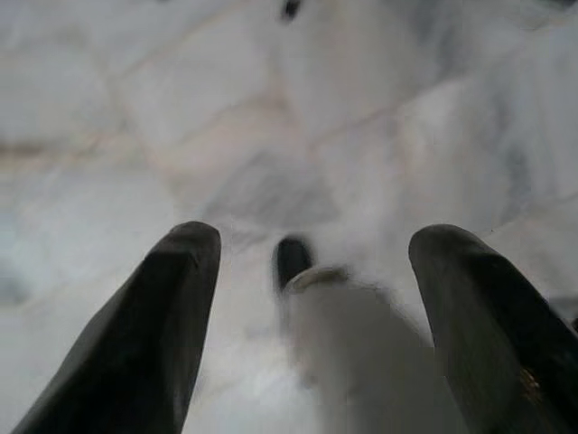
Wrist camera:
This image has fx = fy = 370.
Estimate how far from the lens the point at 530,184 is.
0.679 m.
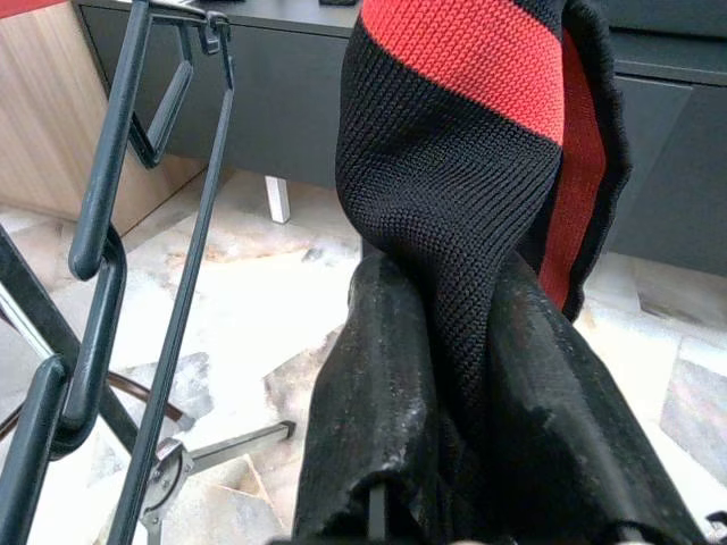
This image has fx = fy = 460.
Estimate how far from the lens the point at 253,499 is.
0.742 m.
